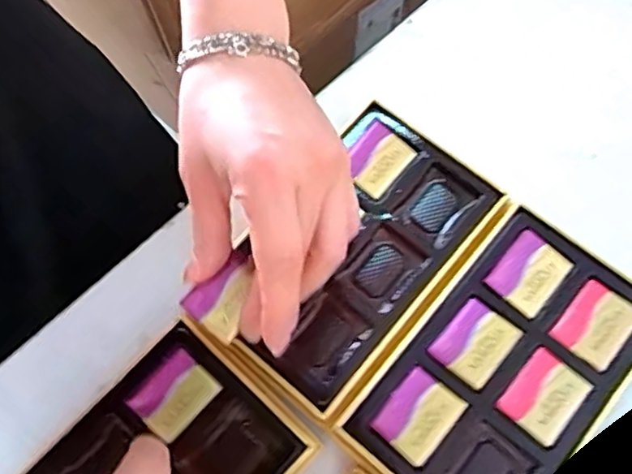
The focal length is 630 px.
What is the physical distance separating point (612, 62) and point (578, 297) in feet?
0.593

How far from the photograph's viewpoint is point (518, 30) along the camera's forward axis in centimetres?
43.1

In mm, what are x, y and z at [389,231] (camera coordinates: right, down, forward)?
(42, -3, 354)

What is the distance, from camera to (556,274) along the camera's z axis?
13.33 inches

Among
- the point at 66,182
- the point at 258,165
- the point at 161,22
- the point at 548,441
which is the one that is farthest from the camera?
the point at 161,22

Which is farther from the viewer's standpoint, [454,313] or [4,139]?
[4,139]

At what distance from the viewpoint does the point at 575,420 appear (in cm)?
31.7

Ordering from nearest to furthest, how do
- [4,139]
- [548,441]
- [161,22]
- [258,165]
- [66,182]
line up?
[258,165] → [548,441] → [4,139] → [66,182] → [161,22]

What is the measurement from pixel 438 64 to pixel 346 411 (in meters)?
0.243

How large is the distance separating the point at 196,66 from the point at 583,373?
24.3 centimetres

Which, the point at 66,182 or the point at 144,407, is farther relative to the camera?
the point at 66,182

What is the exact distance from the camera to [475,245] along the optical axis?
0.349 metres

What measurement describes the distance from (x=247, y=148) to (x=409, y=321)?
0.143m

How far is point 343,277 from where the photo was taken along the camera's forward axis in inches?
13.69

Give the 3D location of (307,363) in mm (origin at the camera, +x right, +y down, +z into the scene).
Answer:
(-5, 67, 331)

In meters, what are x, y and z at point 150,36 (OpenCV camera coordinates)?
(-0.149, -0.180, 0.564)

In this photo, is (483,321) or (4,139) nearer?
(483,321)

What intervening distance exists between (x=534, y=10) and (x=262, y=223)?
29.4cm

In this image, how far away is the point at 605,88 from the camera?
41.1 cm

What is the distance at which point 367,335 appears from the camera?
0.336 meters

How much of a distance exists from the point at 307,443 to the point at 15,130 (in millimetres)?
270

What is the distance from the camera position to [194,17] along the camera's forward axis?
0.918 feet

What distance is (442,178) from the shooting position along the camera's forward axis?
1.186 ft
